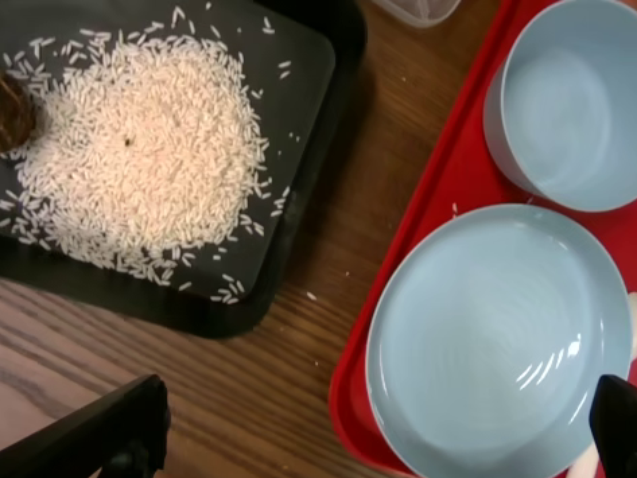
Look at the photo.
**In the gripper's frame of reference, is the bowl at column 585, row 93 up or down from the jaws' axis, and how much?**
up by 34 mm

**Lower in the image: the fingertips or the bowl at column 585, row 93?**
the fingertips

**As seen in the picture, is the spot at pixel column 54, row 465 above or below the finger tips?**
below

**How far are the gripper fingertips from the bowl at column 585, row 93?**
roughly 274 mm

